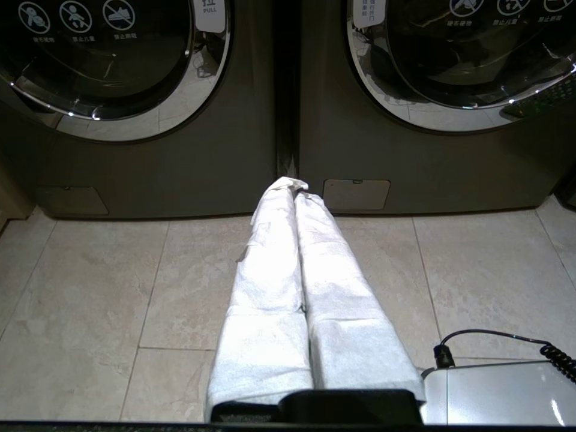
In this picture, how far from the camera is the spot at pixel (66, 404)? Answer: Roughly 80.8 centimetres
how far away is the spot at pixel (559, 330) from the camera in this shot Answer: Roughly 91.0 centimetres
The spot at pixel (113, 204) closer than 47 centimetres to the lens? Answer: No
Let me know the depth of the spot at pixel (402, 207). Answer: Roughly 109.3 centimetres
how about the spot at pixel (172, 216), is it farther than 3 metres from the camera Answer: No
